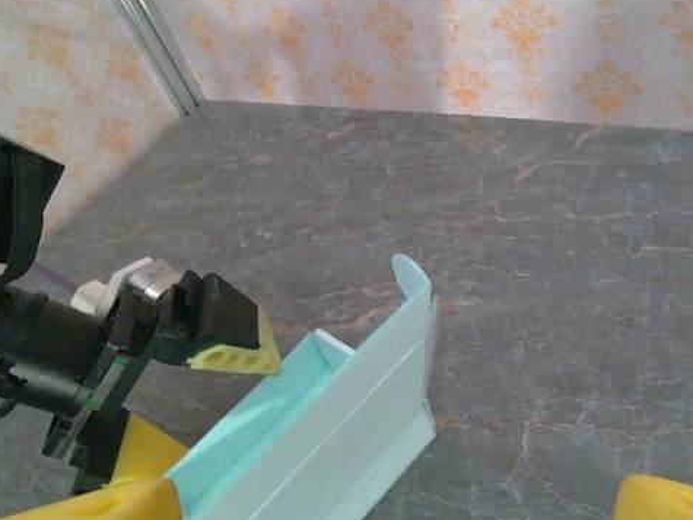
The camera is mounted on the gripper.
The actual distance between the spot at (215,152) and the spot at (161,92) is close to 168 mm.
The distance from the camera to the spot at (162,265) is 323 mm.
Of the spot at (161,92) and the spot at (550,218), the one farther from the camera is the spot at (161,92).
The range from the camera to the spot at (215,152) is 727 mm.
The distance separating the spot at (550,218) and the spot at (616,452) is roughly 209 mm.
